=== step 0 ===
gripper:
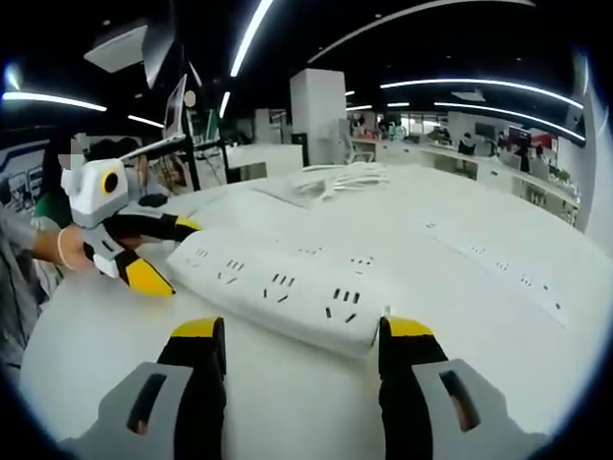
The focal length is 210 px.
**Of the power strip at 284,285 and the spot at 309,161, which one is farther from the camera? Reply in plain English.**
In terms of distance to the camera, between the spot at 309,161 and the power strip at 284,285 the larger belongs to the spot at 309,161.

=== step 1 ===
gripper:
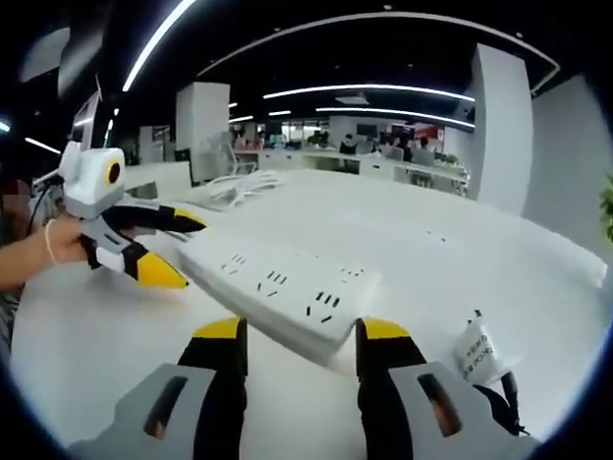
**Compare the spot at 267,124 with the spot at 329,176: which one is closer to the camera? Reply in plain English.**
Of the spot at 267,124 and the spot at 329,176, the lower depth value goes to the spot at 329,176.

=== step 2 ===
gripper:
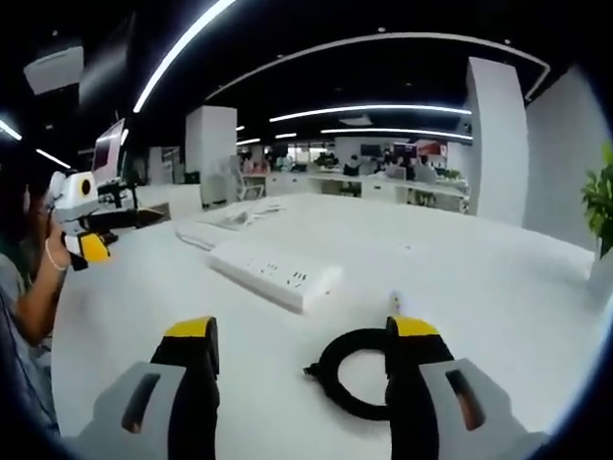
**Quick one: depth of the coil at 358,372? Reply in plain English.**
From the lens, the coil at 358,372 is about 14.1 cm away.

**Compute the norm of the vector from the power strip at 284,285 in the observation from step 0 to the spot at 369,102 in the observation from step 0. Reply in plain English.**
The spot at 369,102 in the observation from step 0 lies at a distance from the power strip at 284,285 in the observation from step 0 of about 559.6 cm.

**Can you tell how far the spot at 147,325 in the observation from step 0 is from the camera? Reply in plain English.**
The estimated depth of the spot at 147,325 in the observation from step 0 from the camera is 12.5 cm.

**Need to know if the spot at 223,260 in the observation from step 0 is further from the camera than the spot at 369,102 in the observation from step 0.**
No

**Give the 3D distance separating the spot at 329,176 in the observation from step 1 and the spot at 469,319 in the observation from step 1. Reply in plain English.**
The vector from the spot at 329,176 in the observation from step 1 to the spot at 469,319 in the observation from step 1 has a length of 78.3 cm.

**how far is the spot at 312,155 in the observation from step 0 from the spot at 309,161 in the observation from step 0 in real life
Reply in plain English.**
Straight-line distance, the spot at 309,161 in the observation from step 0 to the spot at 312,155 in the observation from step 0: 14.9 cm.

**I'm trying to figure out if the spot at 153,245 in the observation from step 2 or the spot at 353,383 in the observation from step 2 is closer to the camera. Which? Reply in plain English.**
Comparing how far the spot at 153,245 in the observation from step 2 and the spot at 353,383 in the observation from step 2 are from the camera, the nearer is the spot at 353,383 in the observation from step 2.

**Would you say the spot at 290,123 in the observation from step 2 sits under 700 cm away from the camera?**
Yes

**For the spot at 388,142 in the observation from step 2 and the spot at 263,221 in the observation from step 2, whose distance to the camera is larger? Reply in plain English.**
Of the two, the spot at 388,142 in the observation from step 2 and the spot at 263,221 in the observation from step 2, the farther is the spot at 388,142 in the observation from step 2.

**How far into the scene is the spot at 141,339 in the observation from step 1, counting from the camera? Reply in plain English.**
The spot at 141,339 in the observation from step 1 lies at roughly 11.0 cm from the camera.

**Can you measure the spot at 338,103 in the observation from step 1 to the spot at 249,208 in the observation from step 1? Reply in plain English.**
A string stretched from the spot at 338,103 in the observation from step 1 to the spot at 249,208 in the observation from step 1 would measure 501.0 cm.

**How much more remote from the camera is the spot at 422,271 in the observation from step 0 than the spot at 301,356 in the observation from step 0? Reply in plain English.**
How much farther the spot at 422,271 in the observation from step 0 is than the spot at 301,356 in the observation from step 0 from the camera: 6.5 cm.

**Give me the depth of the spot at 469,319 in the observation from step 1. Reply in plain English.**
The z-distance from the camera to the spot at 469,319 in the observation from step 1 is 13.5 cm.

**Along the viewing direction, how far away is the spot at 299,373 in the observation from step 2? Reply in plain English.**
The distance from the camera to the spot at 299,373 in the observation from step 2 is 14.3 cm.

